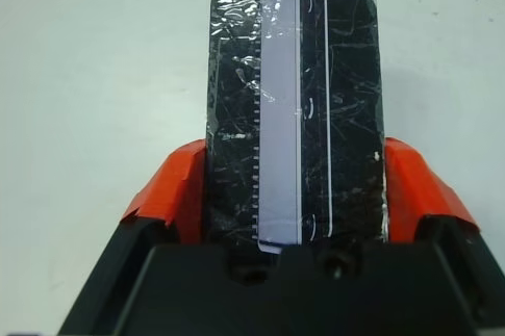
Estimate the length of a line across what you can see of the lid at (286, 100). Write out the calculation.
Actual span ≈ 6.0 cm
Edge pixels: (208, 100), (380, 100)
Apparent span = 380 - 208 = 172 px
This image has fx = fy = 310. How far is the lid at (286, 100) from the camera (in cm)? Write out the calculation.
Distance = focal length * actual span / apparent span = 310 * 6.0 / 172 = 10.8 cm
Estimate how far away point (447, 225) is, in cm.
7.8
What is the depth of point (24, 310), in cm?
12.6
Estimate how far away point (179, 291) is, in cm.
5.2
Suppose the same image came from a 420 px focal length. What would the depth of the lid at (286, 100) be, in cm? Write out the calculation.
Distance = focal length * actual span / apparent span = 420 * 6.0 / 172 = 14.7 cm
